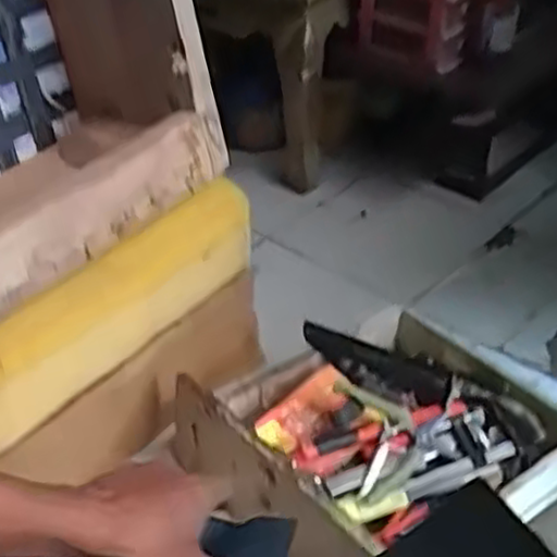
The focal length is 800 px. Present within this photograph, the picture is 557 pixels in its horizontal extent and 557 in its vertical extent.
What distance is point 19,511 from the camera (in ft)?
1.272

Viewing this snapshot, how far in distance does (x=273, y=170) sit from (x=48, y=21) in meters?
0.550

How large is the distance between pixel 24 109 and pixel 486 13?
0.753 m

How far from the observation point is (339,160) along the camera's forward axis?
4.897 feet

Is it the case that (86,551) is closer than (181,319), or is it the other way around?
(86,551)

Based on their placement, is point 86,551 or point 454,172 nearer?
point 86,551

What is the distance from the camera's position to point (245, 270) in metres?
1.075

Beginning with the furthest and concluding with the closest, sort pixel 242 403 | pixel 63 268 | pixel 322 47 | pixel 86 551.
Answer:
pixel 322 47 → pixel 242 403 → pixel 63 268 → pixel 86 551

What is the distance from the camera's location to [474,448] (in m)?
0.965

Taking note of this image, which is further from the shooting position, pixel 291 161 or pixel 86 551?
pixel 291 161

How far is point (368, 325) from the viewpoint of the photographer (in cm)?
114.4

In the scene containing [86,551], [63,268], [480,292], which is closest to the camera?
[86,551]

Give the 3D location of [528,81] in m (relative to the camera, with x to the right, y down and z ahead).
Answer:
(0.421, -0.330, 1.457)

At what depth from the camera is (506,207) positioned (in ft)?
4.943

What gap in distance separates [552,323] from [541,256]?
168 millimetres

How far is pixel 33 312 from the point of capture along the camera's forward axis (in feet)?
2.661

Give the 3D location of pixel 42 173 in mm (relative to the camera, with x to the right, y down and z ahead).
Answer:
(-300, -132, 1017)

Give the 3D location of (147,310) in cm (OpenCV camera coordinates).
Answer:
(-15.3, 3.8, 92.4)

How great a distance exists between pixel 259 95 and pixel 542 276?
615 mm

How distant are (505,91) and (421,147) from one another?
159mm

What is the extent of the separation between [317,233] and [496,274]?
0.340 metres

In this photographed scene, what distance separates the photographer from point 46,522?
0.396 metres

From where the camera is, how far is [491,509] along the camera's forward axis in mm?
568
